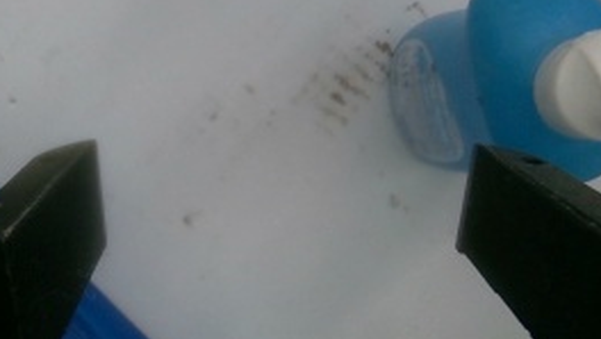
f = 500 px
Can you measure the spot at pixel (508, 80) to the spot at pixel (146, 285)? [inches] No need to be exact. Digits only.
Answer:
11
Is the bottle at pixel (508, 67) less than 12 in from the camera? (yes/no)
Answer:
Yes.
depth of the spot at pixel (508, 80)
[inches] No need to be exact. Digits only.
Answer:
7
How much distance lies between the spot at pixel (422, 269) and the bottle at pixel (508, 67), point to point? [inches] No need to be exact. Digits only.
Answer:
8
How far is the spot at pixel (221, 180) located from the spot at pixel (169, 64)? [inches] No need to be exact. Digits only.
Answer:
4
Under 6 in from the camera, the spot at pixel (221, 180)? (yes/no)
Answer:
No.
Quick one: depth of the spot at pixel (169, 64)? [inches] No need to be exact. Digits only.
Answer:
13
